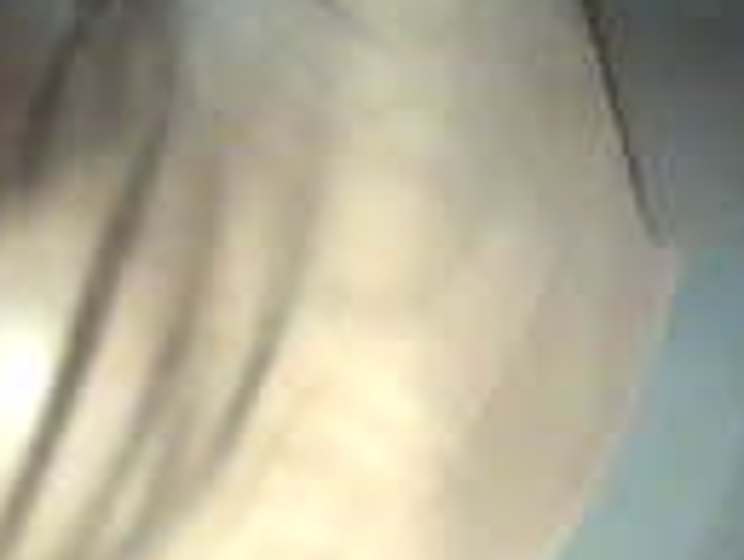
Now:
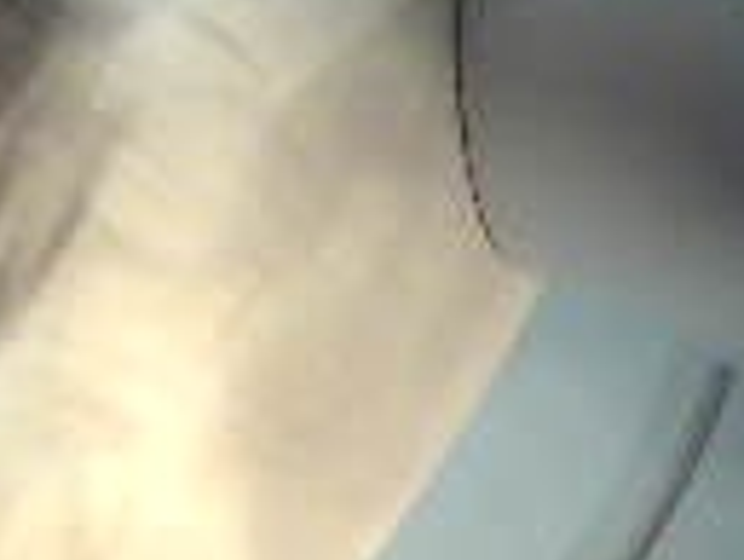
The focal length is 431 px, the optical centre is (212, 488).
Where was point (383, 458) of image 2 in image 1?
[558, 468]
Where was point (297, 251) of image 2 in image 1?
[492, 223]
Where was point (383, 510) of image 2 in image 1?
[551, 527]
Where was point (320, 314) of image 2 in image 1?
[514, 300]
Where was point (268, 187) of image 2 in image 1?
[460, 146]
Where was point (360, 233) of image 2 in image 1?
[543, 205]
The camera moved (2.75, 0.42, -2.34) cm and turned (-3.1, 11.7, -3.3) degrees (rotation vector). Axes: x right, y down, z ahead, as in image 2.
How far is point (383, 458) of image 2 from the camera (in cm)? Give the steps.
In image 1: (558, 468)
Lens distortion: too large to triangulate
Depth ≈ 19.3 cm
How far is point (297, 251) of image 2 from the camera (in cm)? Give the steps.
In image 1: (492, 223)
Lens distortion: too large to triangulate
Depth ≈ 11.0 cm
